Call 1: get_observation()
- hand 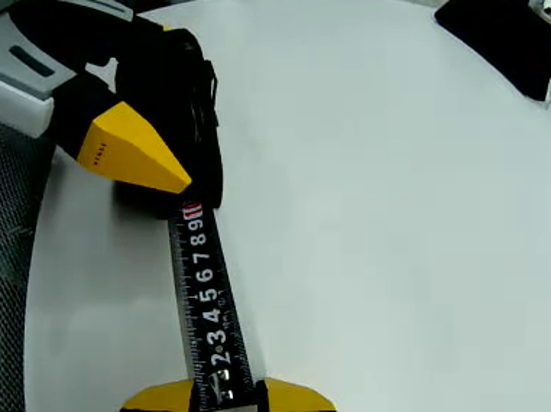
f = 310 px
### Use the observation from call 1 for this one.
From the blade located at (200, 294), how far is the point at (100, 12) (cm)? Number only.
18.1

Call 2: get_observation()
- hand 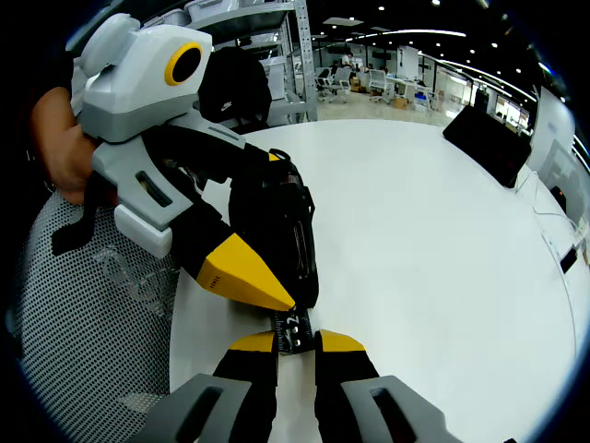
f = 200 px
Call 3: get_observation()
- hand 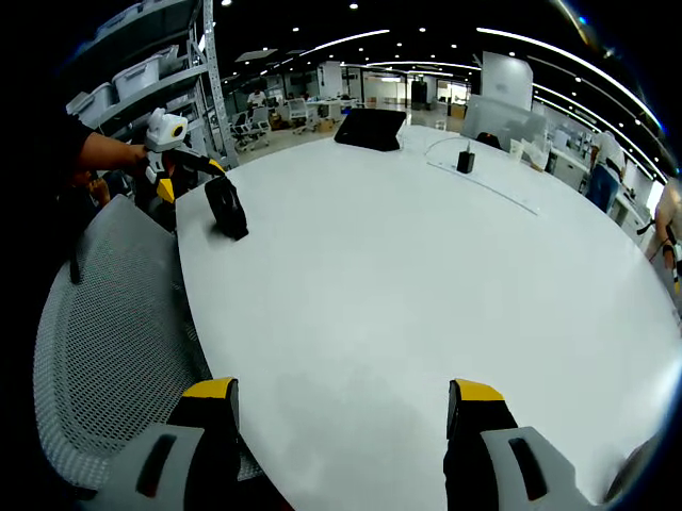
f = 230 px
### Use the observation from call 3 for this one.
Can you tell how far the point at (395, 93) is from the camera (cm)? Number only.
417.9

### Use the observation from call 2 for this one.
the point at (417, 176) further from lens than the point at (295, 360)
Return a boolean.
true

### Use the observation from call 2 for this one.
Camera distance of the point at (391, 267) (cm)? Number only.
15.3

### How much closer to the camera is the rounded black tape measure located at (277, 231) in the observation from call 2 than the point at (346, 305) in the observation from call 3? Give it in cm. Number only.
12.0

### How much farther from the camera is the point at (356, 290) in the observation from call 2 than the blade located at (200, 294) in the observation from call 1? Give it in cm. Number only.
2.3

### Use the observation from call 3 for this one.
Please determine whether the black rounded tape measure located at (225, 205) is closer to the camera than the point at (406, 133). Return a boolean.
true

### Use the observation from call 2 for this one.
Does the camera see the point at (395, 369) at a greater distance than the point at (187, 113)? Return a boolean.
false

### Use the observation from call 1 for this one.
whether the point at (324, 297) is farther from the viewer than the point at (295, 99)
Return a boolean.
false

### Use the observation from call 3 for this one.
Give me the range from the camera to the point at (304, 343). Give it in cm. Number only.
19.0

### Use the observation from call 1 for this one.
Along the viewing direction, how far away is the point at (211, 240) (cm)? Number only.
13.5

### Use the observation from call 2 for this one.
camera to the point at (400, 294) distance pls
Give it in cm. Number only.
13.5

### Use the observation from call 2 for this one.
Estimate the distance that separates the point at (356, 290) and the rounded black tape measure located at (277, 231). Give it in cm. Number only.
8.5

